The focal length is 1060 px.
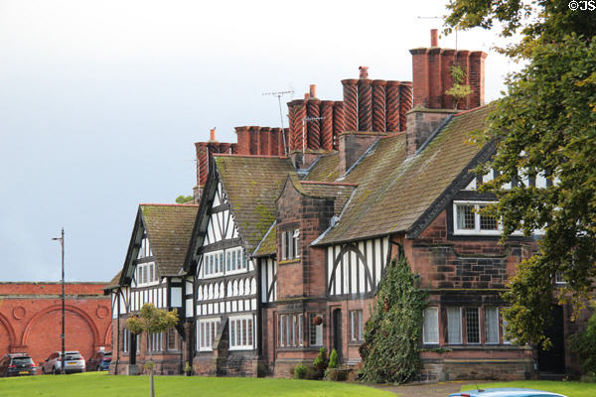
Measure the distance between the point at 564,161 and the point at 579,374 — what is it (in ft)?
40.9

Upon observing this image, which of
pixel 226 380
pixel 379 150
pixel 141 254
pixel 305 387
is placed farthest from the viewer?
pixel 141 254

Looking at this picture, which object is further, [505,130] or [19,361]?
[19,361]

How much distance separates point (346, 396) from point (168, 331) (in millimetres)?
25966

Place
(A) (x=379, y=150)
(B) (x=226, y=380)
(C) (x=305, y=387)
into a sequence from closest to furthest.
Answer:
(C) (x=305, y=387) → (B) (x=226, y=380) → (A) (x=379, y=150)

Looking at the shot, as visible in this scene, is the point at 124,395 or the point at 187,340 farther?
the point at 187,340

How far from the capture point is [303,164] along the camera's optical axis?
164 feet

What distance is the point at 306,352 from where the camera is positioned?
39125 mm

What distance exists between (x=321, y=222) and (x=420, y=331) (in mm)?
7436

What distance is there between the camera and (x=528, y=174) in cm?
2202

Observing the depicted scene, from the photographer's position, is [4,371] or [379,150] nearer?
[379,150]

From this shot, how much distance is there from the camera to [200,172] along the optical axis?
62.0 m

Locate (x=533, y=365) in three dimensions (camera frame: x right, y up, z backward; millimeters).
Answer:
(7280, -5165, -32656)

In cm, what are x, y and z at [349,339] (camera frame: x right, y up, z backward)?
(178, -493, -3684)

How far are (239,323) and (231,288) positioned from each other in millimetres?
1635

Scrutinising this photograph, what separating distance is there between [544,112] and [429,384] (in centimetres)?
1298

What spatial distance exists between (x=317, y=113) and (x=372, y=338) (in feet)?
61.5

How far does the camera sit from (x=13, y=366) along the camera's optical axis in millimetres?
61156

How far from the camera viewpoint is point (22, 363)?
6147 cm

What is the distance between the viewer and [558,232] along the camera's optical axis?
76.4 feet

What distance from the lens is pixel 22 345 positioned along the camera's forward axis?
241 feet

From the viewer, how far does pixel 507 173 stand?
73.7 ft

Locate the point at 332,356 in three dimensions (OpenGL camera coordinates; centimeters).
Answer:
(120, -556, -3716)
